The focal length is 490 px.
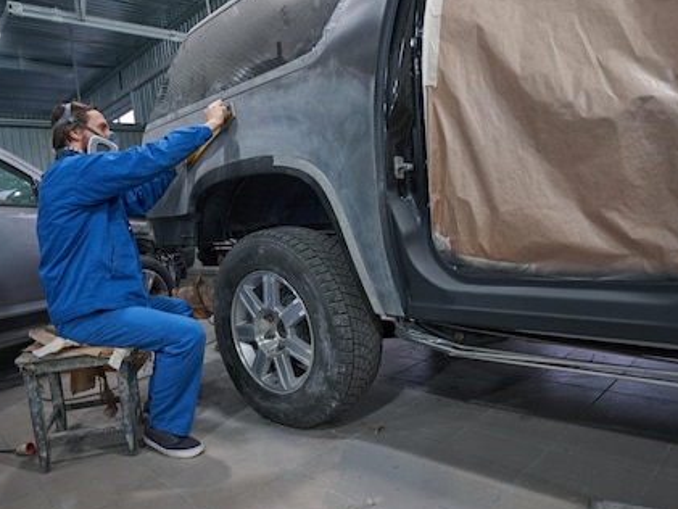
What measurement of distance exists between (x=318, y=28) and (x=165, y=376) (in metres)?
1.63

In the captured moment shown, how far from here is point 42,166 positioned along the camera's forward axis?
35.1 ft

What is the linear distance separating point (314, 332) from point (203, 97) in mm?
1386

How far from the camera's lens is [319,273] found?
2063 millimetres

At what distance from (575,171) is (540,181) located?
3.9 inches

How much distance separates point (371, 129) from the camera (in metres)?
1.82

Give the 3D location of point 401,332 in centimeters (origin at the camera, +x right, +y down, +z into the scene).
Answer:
(24, 31, 193)

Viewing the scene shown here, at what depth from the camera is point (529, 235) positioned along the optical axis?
1.55m

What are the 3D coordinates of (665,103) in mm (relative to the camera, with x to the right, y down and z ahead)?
(827, -379, 1295)

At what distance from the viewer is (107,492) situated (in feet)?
6.13

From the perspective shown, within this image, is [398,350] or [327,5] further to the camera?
[398,350]

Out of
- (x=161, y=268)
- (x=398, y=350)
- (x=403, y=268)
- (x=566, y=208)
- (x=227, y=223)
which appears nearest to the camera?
(x=566, y=208)

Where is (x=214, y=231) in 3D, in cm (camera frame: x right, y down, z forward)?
(-69, -13, 272)

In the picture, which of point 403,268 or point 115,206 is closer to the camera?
point 403,268

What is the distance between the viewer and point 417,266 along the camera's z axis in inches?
70.8

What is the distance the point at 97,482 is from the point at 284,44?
6.61ft

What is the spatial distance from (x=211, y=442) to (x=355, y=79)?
1694mm

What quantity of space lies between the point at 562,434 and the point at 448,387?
2.35 ft

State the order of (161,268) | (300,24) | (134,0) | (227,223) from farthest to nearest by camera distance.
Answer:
1. (134,0)
2. (161,268)
3. (227,223)
4. (300,24)

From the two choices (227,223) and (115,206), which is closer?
(115,206)

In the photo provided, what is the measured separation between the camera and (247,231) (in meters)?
3.08

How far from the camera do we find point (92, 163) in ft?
6.74

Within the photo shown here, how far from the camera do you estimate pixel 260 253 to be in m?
2.24
